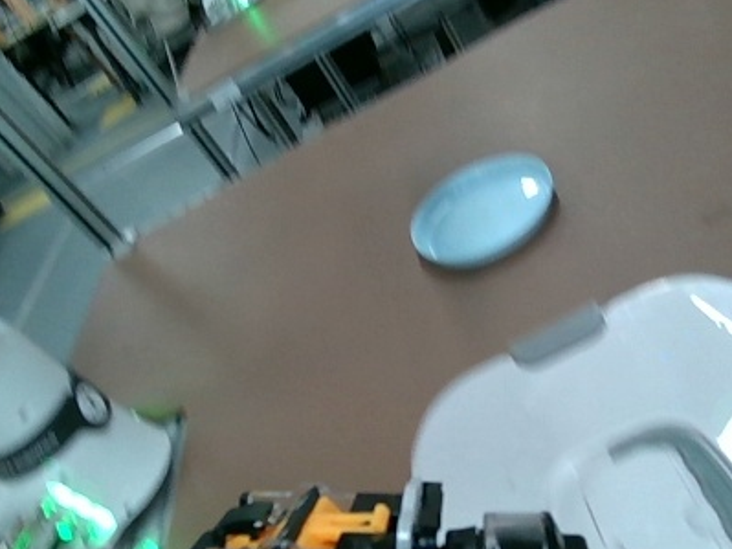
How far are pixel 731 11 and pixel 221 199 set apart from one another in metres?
0.90

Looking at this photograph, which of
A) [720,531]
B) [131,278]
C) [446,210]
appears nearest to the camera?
[720,531]

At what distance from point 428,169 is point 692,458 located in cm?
73.5

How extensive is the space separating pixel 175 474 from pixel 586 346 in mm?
553

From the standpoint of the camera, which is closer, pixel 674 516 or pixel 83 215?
pixel 674 516

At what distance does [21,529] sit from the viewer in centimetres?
82.0

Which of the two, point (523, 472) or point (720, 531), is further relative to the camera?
point (523, 472)

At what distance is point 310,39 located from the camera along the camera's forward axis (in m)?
1.86

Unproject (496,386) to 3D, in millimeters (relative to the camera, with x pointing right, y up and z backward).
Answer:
(86, -73, -456)

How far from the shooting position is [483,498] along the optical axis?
399mm

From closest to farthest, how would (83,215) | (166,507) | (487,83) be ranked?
(166,507)
(487,83)
(83,215)

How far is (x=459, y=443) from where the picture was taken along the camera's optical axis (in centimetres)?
44.1

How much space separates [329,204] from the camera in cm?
111.2

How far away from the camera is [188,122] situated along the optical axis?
193.6cm

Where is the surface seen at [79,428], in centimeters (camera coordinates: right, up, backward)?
(-29.7, -16.2, -77.0)

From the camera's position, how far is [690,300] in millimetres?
419

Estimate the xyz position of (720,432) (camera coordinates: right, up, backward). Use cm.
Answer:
(18.2, -8.1, -34.4)

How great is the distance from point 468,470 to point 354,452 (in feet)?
0.96

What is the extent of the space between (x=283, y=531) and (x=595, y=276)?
61.7 cm

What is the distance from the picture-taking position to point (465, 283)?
2.625 feet

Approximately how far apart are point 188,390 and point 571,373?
2.046 feet

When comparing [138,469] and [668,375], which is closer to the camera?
[668,375]

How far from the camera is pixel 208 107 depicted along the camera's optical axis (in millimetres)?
1919
